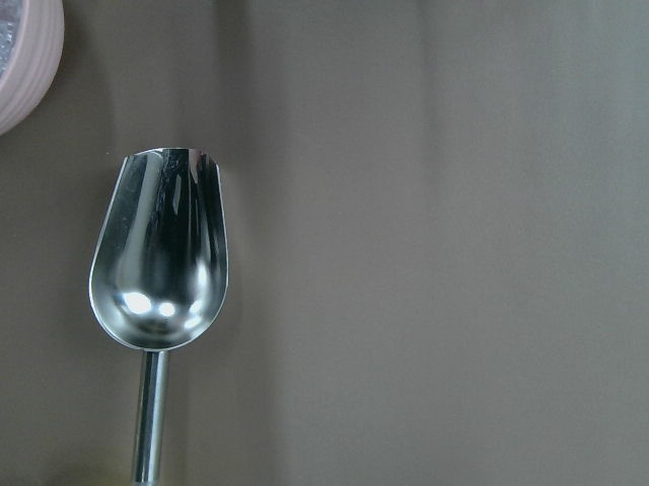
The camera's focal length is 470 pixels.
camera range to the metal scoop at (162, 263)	13.3 inches
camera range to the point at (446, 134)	14.0 inches
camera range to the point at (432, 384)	14.7 inches
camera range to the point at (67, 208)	14.5 inches
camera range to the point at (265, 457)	15.0 inches
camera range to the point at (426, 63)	13.9 inches
